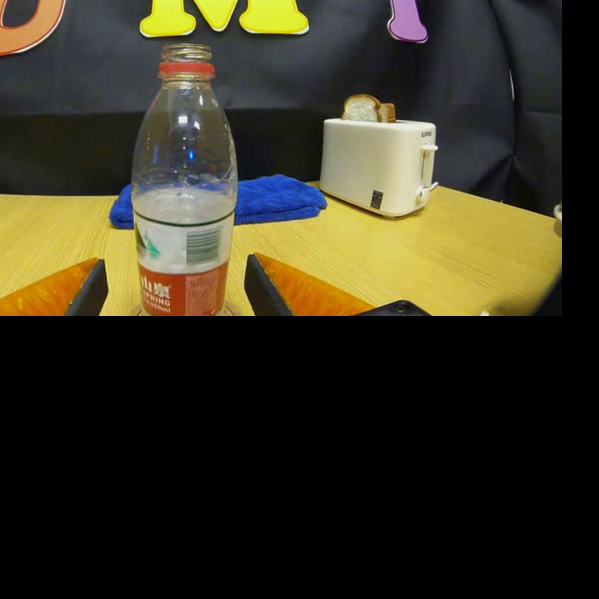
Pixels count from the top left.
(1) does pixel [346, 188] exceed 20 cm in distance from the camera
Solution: yes
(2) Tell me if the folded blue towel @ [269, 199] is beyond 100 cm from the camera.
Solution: no
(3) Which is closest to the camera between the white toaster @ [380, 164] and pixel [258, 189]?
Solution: white toaster @ [380, 164]
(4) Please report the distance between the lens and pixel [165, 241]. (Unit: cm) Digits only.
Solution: 14
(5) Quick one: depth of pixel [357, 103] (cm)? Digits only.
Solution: 51
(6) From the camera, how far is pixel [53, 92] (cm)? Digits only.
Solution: 38
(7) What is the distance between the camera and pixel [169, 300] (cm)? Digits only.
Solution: 15
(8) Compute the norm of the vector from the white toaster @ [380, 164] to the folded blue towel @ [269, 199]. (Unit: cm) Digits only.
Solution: 19
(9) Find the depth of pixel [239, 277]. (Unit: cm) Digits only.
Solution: 26
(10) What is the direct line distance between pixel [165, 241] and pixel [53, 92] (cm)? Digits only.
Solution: 46
